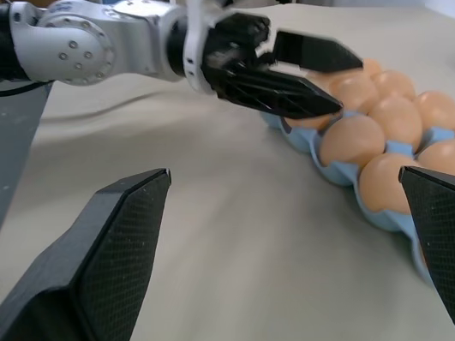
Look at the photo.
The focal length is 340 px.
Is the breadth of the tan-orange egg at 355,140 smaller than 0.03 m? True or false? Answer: false
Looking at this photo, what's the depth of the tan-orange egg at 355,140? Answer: 0.224 m
